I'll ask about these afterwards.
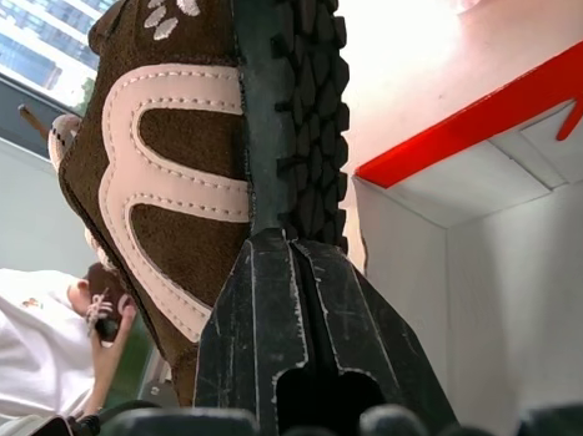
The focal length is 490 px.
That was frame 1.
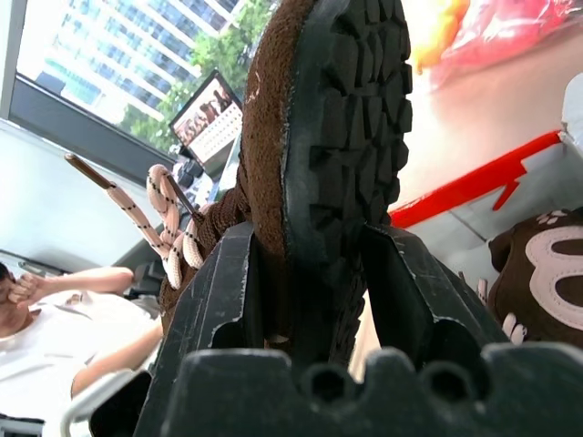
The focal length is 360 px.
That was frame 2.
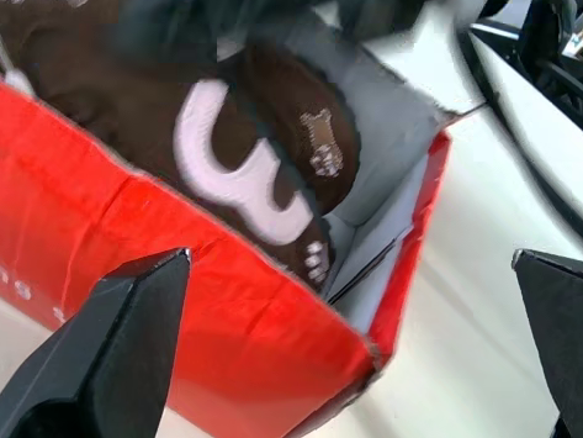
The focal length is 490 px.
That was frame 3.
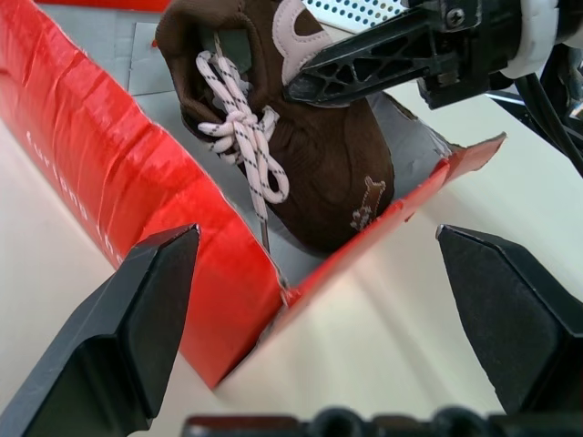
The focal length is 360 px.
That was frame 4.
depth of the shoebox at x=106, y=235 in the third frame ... 128 mm
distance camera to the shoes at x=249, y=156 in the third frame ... 187 mm
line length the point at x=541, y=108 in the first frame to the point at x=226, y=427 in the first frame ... 215 mm
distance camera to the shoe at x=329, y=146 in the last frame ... 193 mm
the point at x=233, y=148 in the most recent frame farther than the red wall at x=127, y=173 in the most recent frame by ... 52 mm
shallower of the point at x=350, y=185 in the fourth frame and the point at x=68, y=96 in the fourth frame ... the point at x=68, y=96 in the fourth frame
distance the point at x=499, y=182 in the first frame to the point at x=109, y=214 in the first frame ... 212 mm
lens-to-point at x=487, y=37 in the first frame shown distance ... 364 mm
